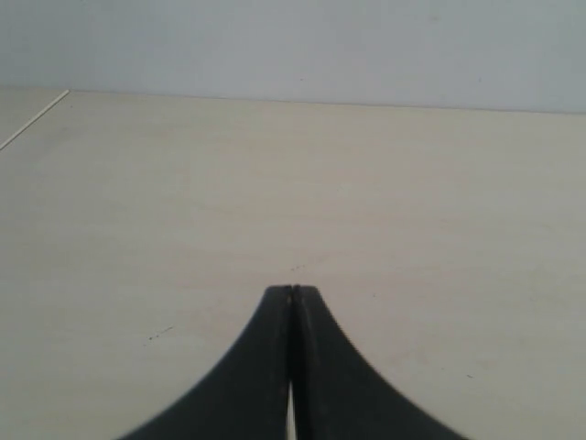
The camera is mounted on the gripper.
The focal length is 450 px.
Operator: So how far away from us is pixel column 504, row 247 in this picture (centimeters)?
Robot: 40.3
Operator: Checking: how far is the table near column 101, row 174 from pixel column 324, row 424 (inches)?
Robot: 19.4
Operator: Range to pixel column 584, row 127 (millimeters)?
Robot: 599
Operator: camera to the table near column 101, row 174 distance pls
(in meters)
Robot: 0.500
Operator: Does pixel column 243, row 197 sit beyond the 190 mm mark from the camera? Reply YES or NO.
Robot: YES
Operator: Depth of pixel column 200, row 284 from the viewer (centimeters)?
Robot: 36.7
